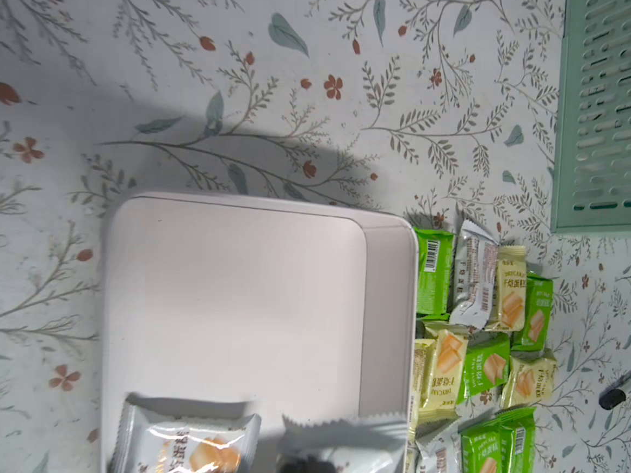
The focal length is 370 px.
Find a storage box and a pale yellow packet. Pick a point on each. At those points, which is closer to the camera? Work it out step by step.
Storage box: pixel (260, 296), depth: about 25.0 cm
Pale yellow packet: pixel (510, 286), depth: about 35.5 cm
Depths: 25.0 < 35.5
Answer: storage box
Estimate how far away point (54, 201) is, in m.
0.194
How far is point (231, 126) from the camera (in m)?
0.235
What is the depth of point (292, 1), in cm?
24.8
